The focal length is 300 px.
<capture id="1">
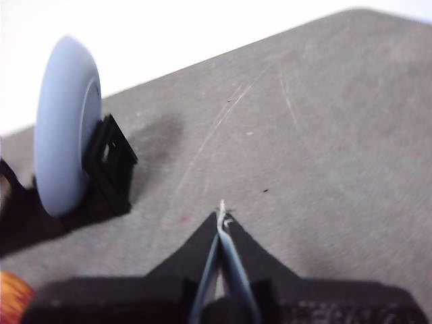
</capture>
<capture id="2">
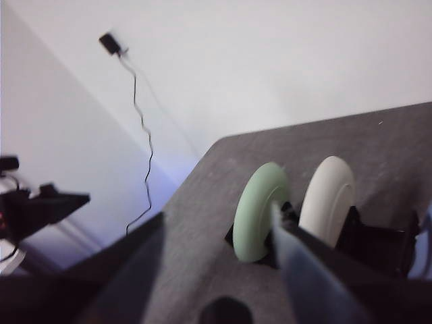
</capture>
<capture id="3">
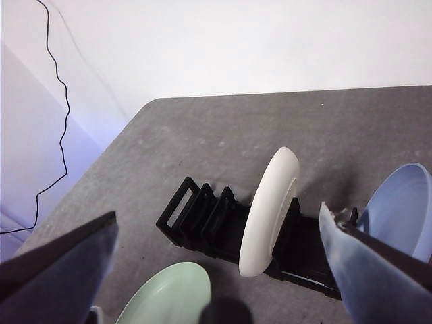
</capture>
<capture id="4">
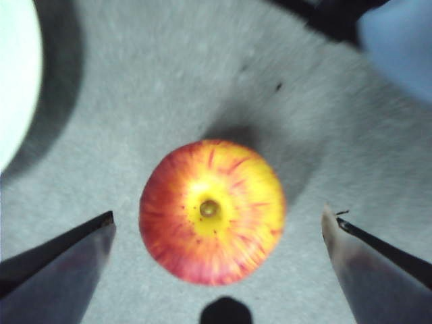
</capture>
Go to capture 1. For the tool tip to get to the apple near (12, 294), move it 16 cm to the left, 11 cm down and 7 cm forward.
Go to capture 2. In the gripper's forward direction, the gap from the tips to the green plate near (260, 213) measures 34 cm.
